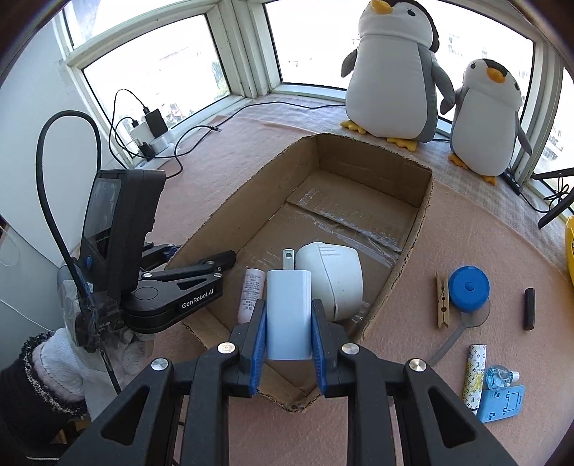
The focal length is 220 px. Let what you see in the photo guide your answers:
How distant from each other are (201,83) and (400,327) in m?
0.70

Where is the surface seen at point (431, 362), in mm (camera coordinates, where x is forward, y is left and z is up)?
(152, -131, -104)

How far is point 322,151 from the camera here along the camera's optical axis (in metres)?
0.28

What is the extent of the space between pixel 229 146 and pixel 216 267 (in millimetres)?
304

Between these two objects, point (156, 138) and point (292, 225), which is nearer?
point (292, 225)

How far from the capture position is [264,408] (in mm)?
162

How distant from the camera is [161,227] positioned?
308 millimetres

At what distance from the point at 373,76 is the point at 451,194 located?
0.739 ft

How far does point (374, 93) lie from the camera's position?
0.28 meters

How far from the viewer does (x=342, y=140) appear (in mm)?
247

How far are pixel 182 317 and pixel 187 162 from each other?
373 millimetres

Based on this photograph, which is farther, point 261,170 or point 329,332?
point 261,170

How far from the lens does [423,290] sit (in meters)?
0.19

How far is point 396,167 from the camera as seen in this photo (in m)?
0.22

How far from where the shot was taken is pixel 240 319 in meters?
0.18

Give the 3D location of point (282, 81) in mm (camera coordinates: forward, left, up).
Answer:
(528, 16, 506)

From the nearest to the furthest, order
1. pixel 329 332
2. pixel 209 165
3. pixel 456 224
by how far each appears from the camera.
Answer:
pixel 329 332 < pixel 456 224 < pixel 209 165
